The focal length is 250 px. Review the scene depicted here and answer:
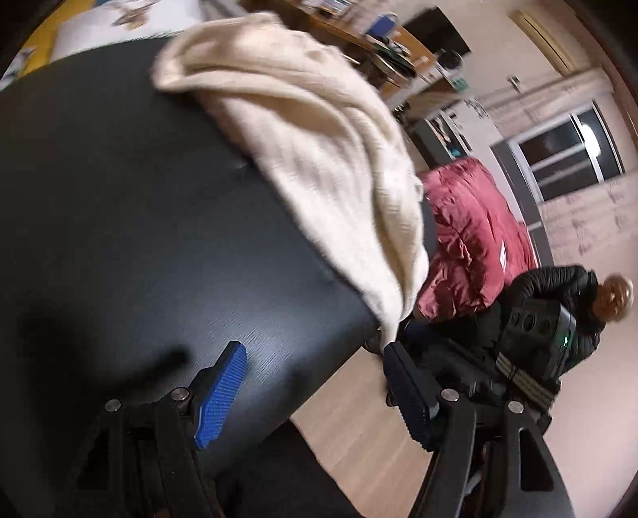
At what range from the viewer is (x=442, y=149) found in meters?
2.050

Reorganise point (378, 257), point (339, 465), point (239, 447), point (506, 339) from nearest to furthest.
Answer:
point (239, 447), point (506, 339), point (378, 257), point (339, 465)

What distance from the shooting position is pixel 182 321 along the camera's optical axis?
6.49 inches

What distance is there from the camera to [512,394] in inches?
4.64

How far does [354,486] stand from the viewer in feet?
2.464

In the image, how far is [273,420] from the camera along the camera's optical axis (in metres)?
0.185

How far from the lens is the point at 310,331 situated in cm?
22.9

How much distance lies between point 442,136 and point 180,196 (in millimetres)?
2604

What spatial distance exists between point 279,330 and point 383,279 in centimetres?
14.4

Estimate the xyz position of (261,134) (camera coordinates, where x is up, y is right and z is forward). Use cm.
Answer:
(13.0, -5.9, 22.9)

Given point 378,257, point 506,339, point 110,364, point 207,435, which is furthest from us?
point 378,257

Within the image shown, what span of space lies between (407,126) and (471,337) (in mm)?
2287

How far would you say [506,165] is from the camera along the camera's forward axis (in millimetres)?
1860

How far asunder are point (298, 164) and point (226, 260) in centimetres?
12.8

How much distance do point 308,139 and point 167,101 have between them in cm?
17.8

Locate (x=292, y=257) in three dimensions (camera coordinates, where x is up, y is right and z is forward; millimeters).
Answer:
(2, -26, 241)

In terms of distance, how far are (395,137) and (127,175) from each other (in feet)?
1.134

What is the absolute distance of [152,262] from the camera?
0.534 feet

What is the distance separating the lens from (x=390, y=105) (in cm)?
181.0

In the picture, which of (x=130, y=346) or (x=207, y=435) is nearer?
(x=207, y=435)

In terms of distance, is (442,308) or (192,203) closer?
(192,203)

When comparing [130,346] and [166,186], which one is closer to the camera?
[130,346]

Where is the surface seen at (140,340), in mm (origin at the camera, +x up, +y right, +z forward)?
(-57, -131, 140)
